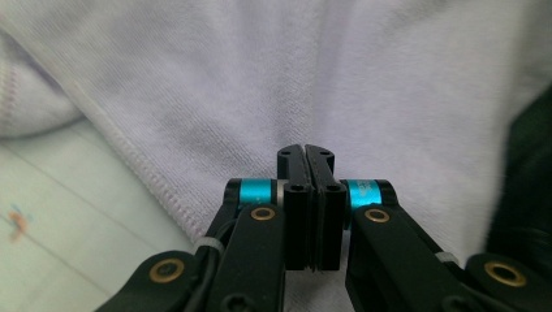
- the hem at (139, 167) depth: 3.9 inches
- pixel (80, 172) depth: 4.5 inches
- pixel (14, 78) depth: 4.9 inches
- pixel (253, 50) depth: 5.3 inches
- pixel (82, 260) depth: 4.0 inches
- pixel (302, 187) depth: 3.1 inches
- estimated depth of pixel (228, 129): 4.2 inches
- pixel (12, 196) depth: 4.2 inches
